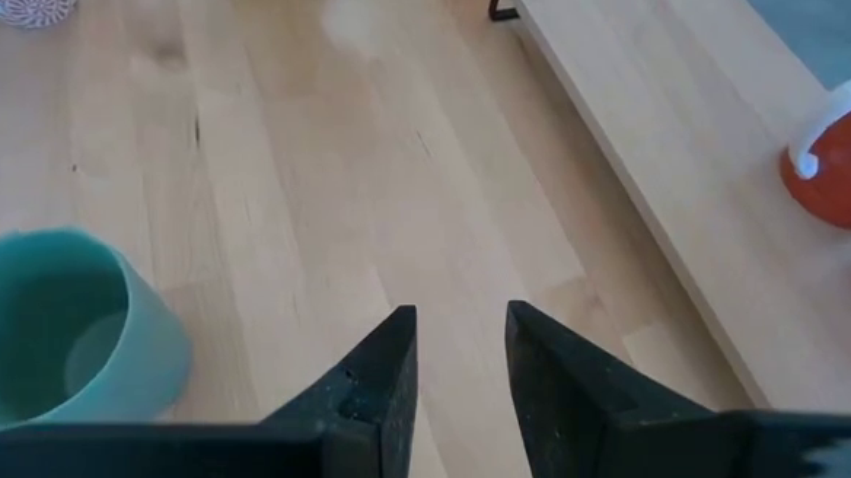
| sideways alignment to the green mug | 8.4 in left |
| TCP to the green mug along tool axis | 5.6 in |
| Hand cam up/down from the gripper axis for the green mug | down |
